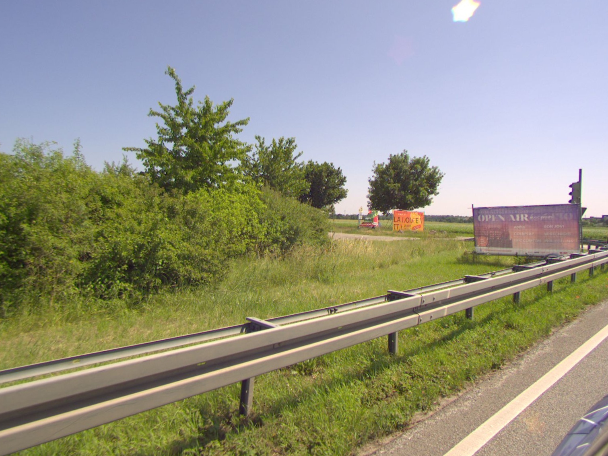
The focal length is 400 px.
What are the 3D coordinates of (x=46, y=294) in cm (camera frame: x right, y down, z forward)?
(-398, 99, 590)

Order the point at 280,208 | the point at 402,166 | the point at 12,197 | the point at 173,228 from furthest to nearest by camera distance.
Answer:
the point at 402,166 → the point at 280,208 → the point at 173,228 → the point at 12,197

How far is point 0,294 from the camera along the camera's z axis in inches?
250

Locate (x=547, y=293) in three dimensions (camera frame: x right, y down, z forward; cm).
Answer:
(454, 118, 788)

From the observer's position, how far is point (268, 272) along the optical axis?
9.29 m

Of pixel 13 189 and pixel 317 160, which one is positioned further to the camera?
pixel 317 160

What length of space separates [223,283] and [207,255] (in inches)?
31.3

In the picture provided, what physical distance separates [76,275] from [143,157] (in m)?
6.12

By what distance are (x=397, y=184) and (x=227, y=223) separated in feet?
156

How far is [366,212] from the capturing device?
168ft

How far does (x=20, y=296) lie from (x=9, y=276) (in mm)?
1068

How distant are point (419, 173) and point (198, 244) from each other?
54.1m

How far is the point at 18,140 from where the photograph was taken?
702cm

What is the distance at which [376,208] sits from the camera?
5964cm

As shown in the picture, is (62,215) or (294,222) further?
(294,222)

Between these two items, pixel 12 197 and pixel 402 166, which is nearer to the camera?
pixel 12 197

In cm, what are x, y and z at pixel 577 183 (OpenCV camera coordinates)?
(1330, -209, 2062)

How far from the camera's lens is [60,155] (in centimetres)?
663

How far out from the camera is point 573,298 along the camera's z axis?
7790 mm

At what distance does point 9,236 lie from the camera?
649 centimetres

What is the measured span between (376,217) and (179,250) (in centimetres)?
4509

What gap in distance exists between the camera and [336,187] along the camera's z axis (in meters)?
79.6

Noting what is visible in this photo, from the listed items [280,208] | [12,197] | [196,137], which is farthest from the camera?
[280,208]
